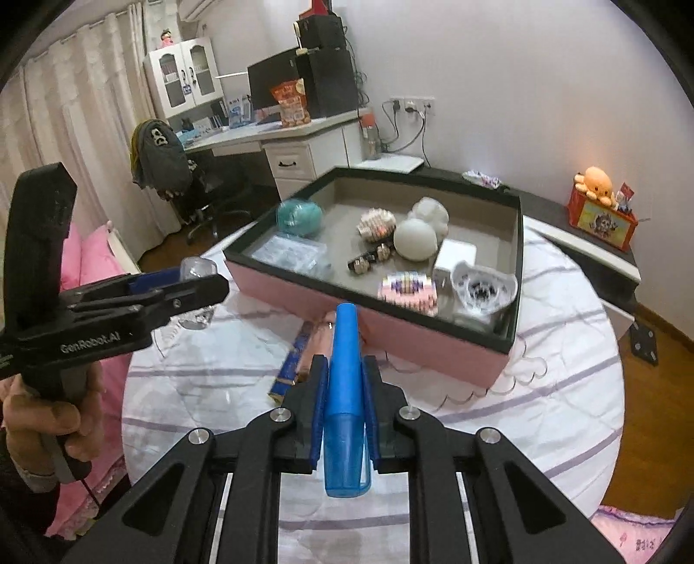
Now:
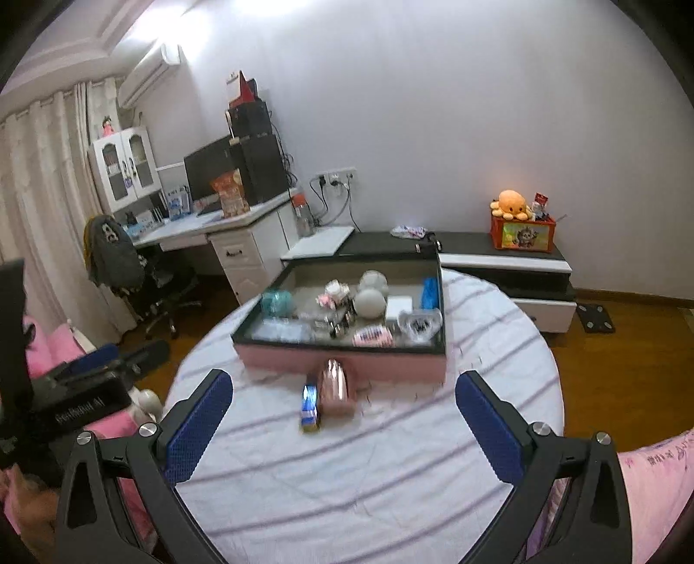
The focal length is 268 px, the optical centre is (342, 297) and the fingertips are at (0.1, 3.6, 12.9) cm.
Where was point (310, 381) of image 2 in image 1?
[304, 332]
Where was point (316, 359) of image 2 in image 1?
[322, 303]
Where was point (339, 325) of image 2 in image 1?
[363, 257]
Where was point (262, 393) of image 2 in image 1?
[243, 332]
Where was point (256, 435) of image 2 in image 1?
[216, 387]
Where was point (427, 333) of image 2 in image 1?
[488, 305]
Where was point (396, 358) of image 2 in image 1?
[431, 332]
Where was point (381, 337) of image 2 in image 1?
[421, 294]
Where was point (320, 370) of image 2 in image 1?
[318, 320]
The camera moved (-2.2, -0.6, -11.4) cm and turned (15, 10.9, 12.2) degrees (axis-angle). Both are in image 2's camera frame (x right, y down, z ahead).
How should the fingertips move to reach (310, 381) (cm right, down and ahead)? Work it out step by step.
In image 1: (304, 332)
Lens distortion: small
Corrected for the turn = (304, 332) rotated by (-15, -10.9, -12.2) degrees = (262, 425)
Shift in x = 262 − 310 = -48 px
Pixels from centre = 262 − 342 = -80 px
Depth = (focal length × move right − pixels from centre × move ahead) ÷ shift = (268 × (-2.2) − (-80) × (-11.4)) ÷ (-48) = (-589.6 − 912) ÷ (-48) = -1501.6 ÷ (-48) = 31.3 cm
Right of the camera ≈ -3.9 cm
Down from the camera ≈ 10.1 cm
From the fingertips = (right, down, depth) − fingertips = (-3.9, 10.1, 31.3) − (0.1, 3.6, 12.9) = (-4.0, 6.5, 18.4) cm
If I closed now, would that point be between the fingertips? no
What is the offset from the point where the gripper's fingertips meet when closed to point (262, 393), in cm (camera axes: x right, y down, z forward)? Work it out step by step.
In image 1: (243, 332)
Lens distortion: small
Corrected for the turn = (243, 332) rotated by (-15, -10.9, -12.2) degrees = (188, 446)
Shift in x = 188 − 262 = -74 px
Pixels from centre = 188 − 342 = -154 px
Depth = (focal length × move right − pixels from centre × move ahead) ÷ shift = (268 × (-2.2) − (-154) × (-11.4)) ÷ (-74) = (-589.6 − 1755.6) ÷ (-74) = -2345.2 ÷ (-74) = 31.7 cm
Right of the camera ≈ -10.2 cm
Down from the camera ≈ 12.3 cm
From the fingertips = (right, down, depth) − fingertips = (-10.2, 12.3, 31.7) − (0.1, 3.6, 12.9) = (-10.3, 8.7, 18.8) cm
If I closed now, would that point be between the fingertips? no
